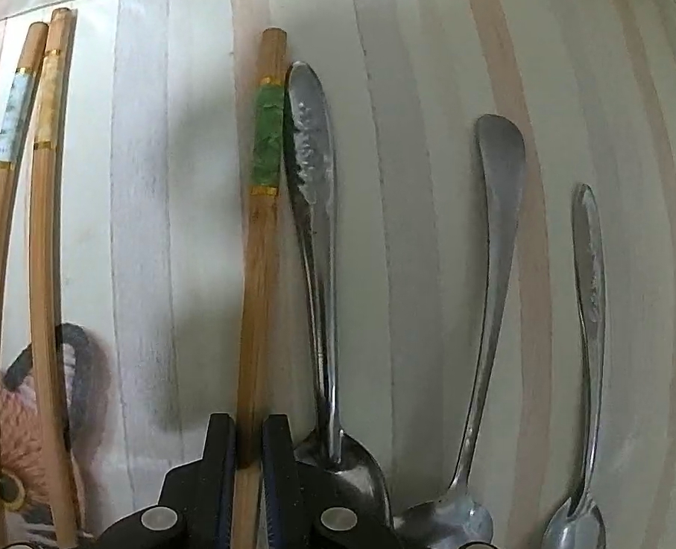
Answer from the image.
Of point <621, 409> and point <251, 495>, the one with the larger depth is point <621, 409>.
The estimated depth of point <139, 243> from the camera is 12 cm.
Point <10, 439> appears at a camera distance of 11 cm.
Seen from the camera, point <122, 475> lies at a depth of 12 cm.
The offset in depth of point <571, 226> relative to point <24, 323> is 3 cm.
As the crow flies, point <251, 495> to point <571, 226> is 13 cm.
